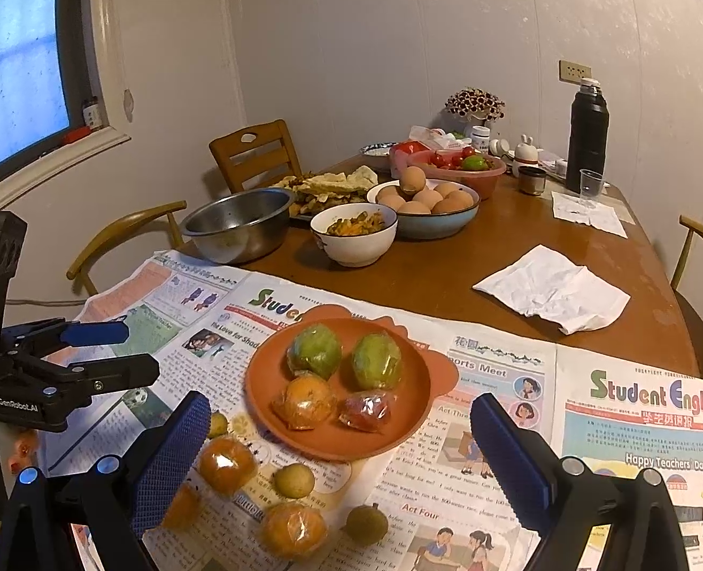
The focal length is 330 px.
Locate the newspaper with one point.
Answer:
[654, 435]

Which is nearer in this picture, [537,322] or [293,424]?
[293,424]

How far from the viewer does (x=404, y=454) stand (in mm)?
210

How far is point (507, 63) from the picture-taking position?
2.673 feet

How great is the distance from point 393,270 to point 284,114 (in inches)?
45.88

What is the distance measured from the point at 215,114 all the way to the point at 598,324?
1.452m

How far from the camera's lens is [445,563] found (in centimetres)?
13.8

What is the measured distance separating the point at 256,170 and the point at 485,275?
3.506ft

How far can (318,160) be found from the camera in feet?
4.415

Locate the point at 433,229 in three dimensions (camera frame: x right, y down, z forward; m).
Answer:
(0.117, -0.081, 0.453)

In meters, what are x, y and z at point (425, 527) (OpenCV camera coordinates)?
(0.048, 0.151, 0.161)

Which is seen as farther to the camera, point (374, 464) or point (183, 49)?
point (183, 49)

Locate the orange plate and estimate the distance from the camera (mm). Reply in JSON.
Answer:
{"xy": [264, 408], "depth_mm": 236}

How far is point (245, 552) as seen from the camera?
151 millimetres

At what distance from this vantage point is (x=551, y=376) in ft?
0.811

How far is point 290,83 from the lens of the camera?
3.829 feet

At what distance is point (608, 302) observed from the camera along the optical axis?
0.316 m

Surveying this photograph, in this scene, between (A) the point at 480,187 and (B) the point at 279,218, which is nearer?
(B) the point at 279,218

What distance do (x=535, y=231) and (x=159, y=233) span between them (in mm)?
1184
